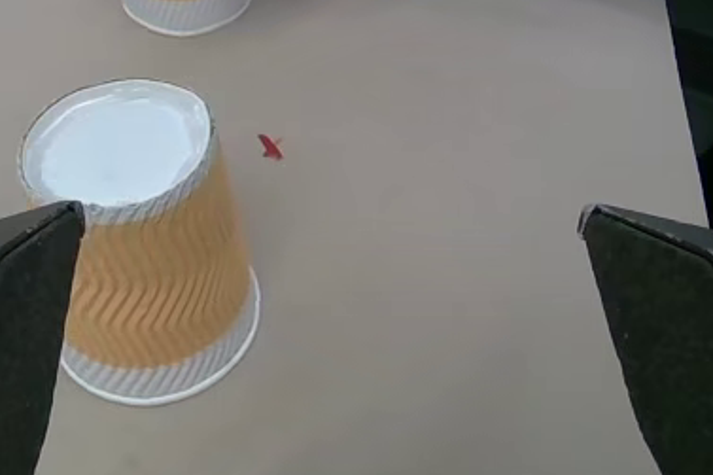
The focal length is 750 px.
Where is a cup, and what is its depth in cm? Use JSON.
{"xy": [165, 294], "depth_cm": 20.1}
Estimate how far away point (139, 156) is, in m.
0.194
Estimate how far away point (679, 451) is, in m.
0.081
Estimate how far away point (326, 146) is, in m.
0.308
